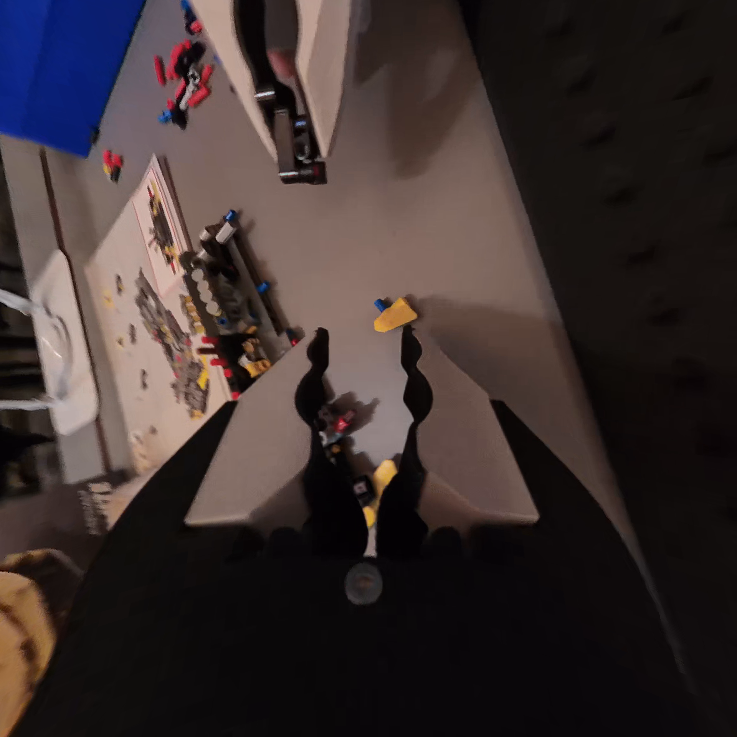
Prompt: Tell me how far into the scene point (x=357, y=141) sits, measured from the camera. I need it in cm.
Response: 17.6 cm

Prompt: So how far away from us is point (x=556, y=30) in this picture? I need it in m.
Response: 0.110 m

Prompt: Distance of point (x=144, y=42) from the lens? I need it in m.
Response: 0.278 m

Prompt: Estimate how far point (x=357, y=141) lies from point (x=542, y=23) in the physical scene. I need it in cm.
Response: 9.4 cm

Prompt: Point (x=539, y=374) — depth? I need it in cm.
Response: 13.7 cm

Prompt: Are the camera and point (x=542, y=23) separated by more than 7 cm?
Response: Yes

